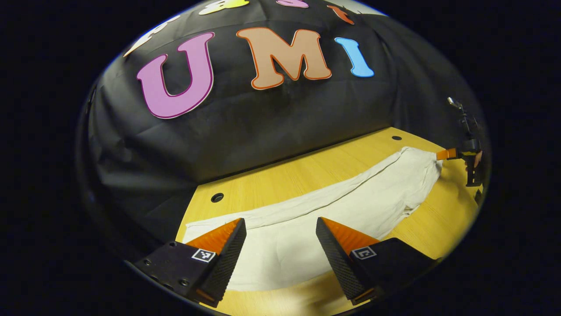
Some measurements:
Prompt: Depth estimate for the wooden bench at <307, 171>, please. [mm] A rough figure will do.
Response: 457

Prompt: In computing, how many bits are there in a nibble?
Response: Four bits

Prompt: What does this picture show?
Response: A fisheye view shows a gripper's two jaws over a pale cloth lying on a wooden table, with colourful letters on a black backdrop behind.

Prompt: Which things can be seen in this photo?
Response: Gripper jaws, pale cloth, wooden table, black backdrop, colourful letters

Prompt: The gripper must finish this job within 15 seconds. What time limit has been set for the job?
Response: The time limit is 15 seconds.

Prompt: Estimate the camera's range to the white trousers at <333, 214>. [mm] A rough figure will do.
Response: 270

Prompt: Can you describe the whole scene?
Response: A light wooden table holds a whitish piece of fabric, with two black and orange gripper jaws reaching in from the bottom of the view. Behind the table hangs a black backdrop decorated with large colourful letters, including U, M and I. Another dark device with an orange part is at the right edge.

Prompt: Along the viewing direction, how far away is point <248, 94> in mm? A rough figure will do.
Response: 381

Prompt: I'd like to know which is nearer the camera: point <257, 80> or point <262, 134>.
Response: point <257, 80>

